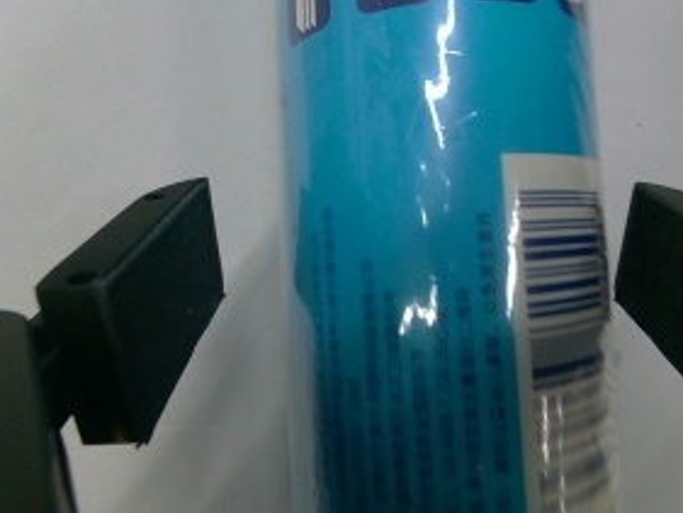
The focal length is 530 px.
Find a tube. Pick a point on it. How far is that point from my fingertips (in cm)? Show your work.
Where the fingertips would meet: at (431, 233), depth ≈ 11.2 cm
Tube: at (441, 176), depth ≈ 7.6 cm
Ahead = object depth - fingertip depth = 7.6 - 11.2 = -3.6 cm
Right of the fingertips ≈ -0.2 cm
Down from the fingertips ≈ -0.9 cm
Straight-line distance = √(ahead² + right² + down²) = √((-3.6)² + (-0.2)² + (-0.9)²) = 3.7 cm
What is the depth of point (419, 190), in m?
0.076
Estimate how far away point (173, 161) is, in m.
0.133
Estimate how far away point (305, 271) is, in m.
0.085
